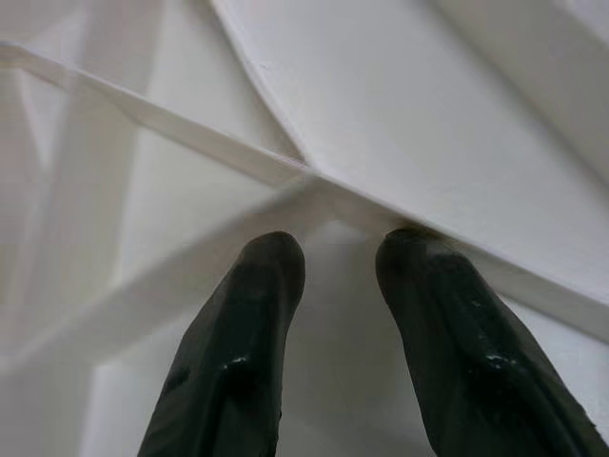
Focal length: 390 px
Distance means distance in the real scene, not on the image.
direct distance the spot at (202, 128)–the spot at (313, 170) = 0.041 m.
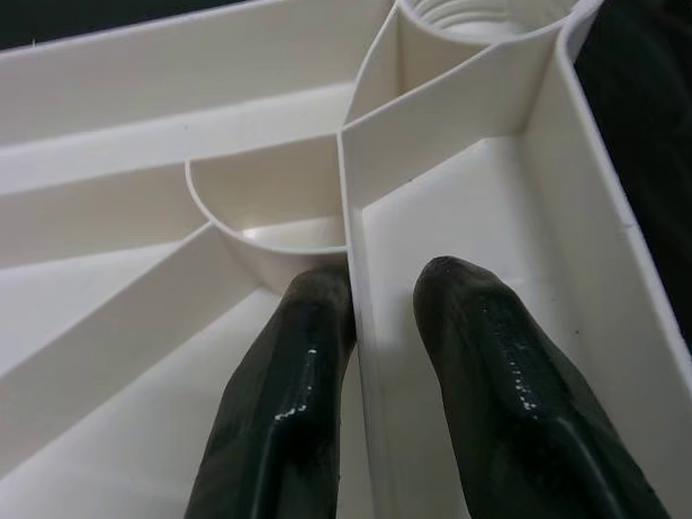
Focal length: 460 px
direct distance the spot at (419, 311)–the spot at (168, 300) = 0.064 m.
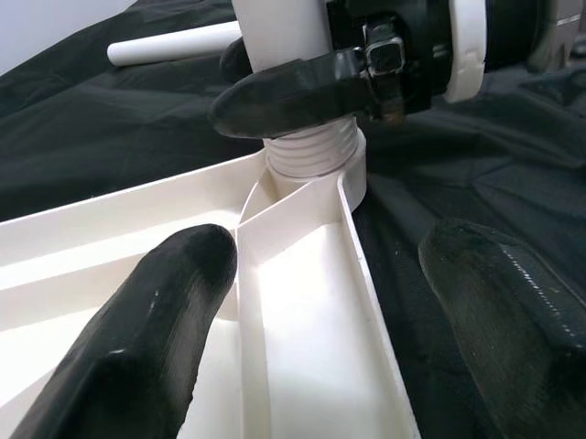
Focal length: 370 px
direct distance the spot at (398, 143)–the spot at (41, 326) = 0.213 m.
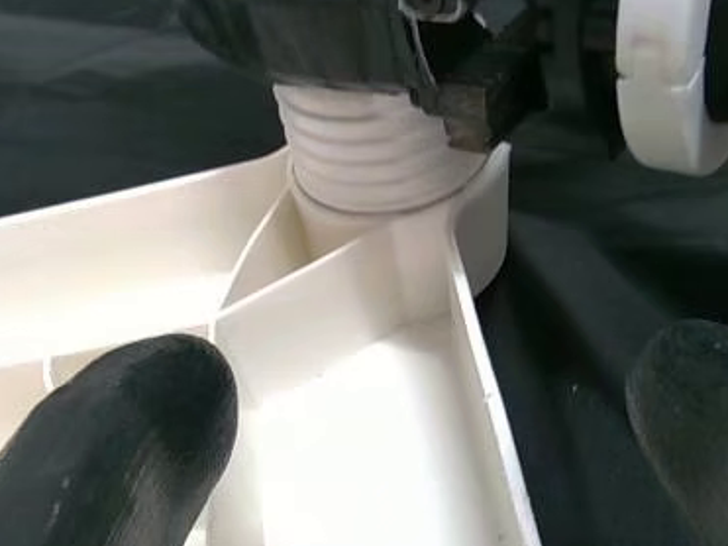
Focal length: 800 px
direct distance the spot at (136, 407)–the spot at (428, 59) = 0.076 m.
